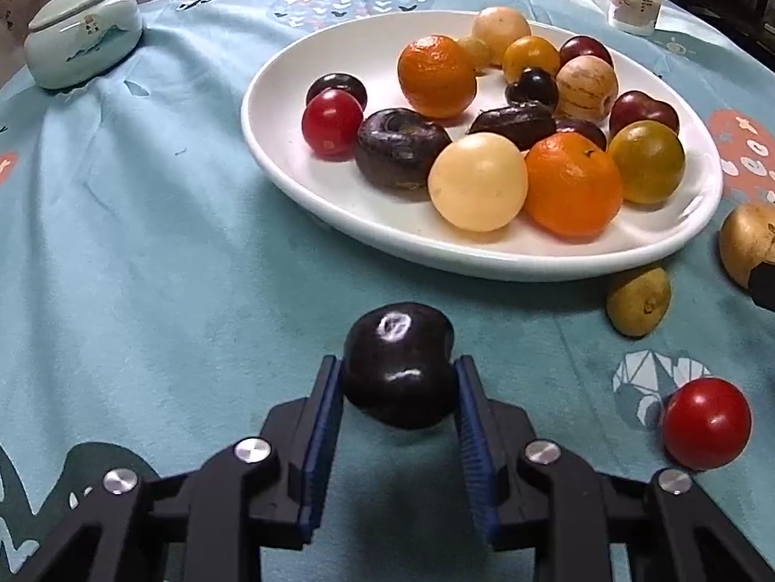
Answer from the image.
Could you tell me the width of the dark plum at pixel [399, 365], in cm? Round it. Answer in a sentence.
To grasp the dark plum at pixel [399, 365], the gripper must open about 3 cm.

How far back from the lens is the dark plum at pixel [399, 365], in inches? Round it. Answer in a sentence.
The depth of the dark plum at pixel [399, 365] is 4 in.

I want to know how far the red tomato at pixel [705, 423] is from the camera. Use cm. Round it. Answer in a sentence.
From the viewpoint of this photo, the red tomato at pixel [705, 423] is 11 cm away.

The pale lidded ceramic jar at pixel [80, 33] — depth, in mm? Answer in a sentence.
Relative to the camera, the pale lidded ceramic jar at pixel [80, 33] sits at a depth of 306 mm.

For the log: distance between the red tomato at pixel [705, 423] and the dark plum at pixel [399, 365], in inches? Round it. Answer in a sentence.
Measured in 3D, the distance from the red tomato at pixel [705, 423] to the dark plum at pixel [399, 365] is 4 in.

